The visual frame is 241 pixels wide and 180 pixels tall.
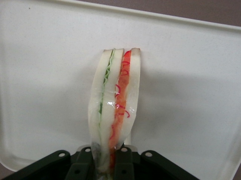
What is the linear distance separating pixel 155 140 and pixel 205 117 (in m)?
0.080

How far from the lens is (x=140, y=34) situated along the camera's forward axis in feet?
0.596

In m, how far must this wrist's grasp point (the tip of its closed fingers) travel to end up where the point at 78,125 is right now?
0.081

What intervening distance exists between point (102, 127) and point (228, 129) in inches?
7.86

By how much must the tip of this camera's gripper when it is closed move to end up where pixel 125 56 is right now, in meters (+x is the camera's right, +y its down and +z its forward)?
(0.016, -0.095, 0.010)

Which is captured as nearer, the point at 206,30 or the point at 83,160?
the point at 83,160

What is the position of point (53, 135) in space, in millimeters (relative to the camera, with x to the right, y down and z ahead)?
(-108, 70, 231)

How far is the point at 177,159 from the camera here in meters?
0.234

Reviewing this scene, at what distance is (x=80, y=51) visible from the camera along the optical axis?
0.191 metres

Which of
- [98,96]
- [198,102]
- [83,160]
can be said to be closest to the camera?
[83,160]

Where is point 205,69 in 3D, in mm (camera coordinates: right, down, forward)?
(111, -30, 191)

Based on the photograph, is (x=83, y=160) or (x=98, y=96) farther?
(x=98, y=96)

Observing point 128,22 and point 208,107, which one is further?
point 208,107

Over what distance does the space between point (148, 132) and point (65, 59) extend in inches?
6.29

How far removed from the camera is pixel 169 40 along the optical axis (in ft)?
0.598

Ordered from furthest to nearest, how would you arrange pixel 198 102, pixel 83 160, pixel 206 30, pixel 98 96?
pixel 198 102 > pixel 206 30 > pixel 98 96 > pixel 83 160

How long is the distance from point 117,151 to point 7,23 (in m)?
0.206

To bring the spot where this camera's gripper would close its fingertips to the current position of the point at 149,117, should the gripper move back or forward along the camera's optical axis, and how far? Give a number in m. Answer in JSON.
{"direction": "forward", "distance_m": 0.051}

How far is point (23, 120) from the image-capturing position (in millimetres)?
225

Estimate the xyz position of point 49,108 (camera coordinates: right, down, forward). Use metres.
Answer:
(-0.108, 0.025, 0.217)

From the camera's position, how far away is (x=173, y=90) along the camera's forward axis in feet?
0.660

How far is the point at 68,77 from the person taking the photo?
0.663 feet

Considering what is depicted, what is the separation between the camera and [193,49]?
184 millimetres

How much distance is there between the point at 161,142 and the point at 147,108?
0.203ft

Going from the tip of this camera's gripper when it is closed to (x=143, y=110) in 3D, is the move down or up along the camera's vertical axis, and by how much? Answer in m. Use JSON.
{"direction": "up", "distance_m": 0.025}

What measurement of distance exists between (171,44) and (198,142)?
155mm

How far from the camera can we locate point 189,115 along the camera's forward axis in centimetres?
21.1
